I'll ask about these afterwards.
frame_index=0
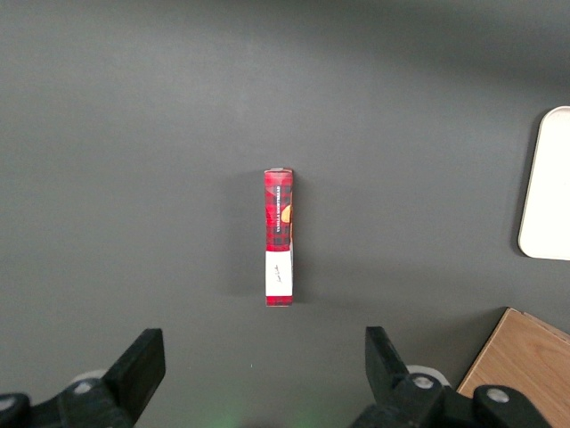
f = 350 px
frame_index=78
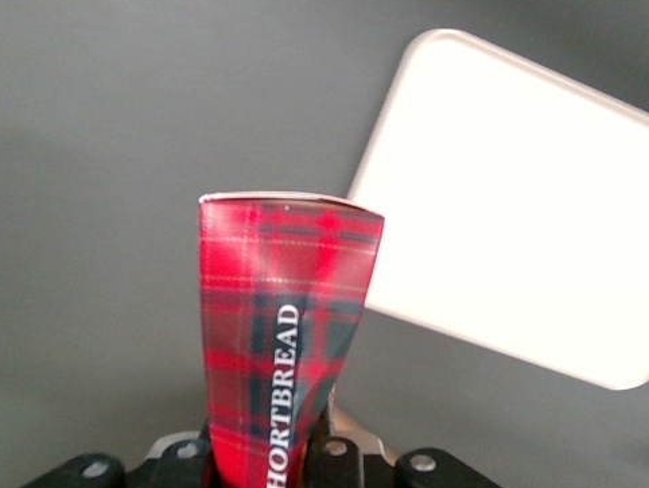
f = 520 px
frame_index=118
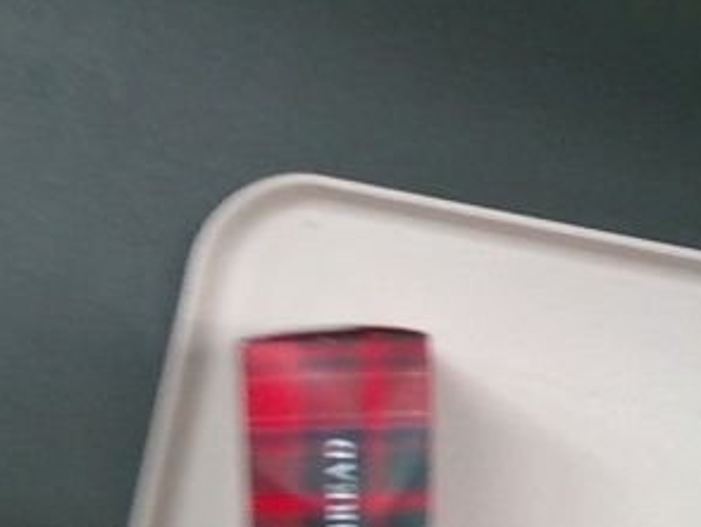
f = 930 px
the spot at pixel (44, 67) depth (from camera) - 310mm
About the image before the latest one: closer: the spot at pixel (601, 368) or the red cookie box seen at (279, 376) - the red cookie box seen at (279, 376)
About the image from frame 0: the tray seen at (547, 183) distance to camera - 608mm
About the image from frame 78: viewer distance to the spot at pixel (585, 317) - 556mm
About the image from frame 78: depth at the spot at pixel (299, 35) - 457mm
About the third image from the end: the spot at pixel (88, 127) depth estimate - 596mm
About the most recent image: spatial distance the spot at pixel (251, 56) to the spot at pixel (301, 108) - 25mm
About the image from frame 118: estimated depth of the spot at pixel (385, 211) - 300mm
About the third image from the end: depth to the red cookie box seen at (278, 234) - 525mm
